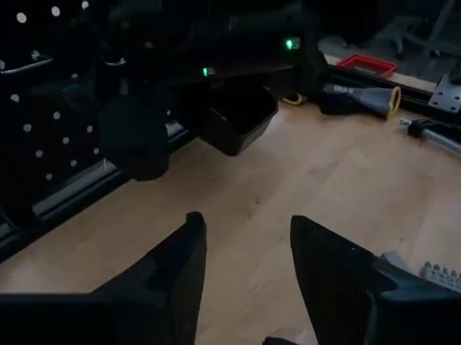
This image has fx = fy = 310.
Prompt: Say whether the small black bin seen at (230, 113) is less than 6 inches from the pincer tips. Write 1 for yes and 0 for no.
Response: 0

